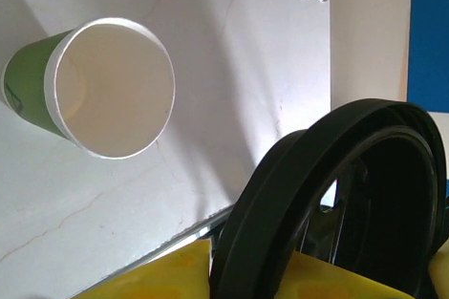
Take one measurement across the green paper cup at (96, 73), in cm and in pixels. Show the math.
Actual size ≈ 7.9 cm
Opposite edges: (64, 136), (125, 19)
Apparent size = sqrt((125 - 64)^2 + (136 - 19)^2) = 132 px
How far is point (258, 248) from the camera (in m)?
0.063
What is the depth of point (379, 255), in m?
0.132
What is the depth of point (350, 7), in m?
0.730
